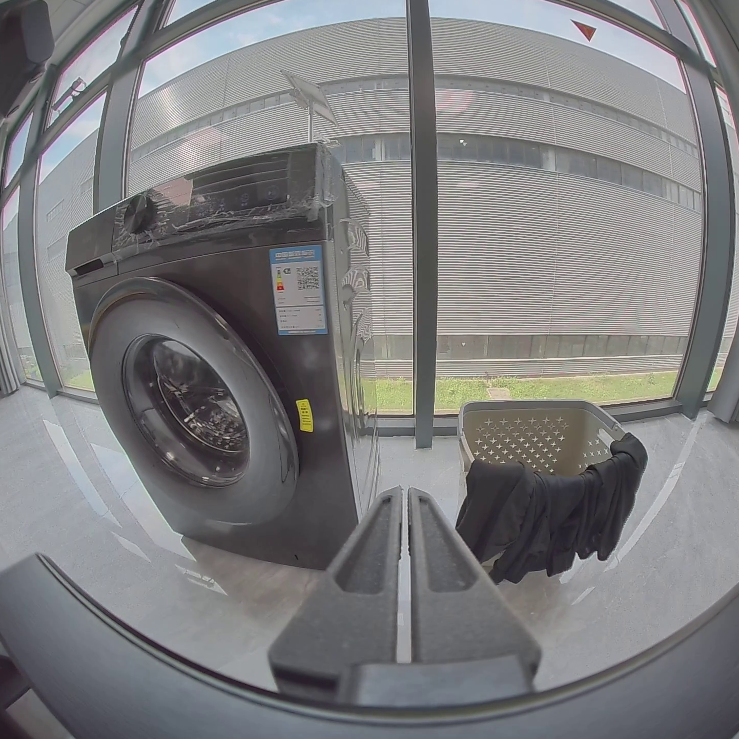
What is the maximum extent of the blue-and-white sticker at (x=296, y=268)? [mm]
around 107mm

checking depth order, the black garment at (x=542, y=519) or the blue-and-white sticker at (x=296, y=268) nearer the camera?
Going with the blue-and-white sticker.

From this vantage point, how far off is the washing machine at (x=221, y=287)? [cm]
30.3cm from the camera.

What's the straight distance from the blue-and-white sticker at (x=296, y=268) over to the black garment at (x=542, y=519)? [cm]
54.6cm

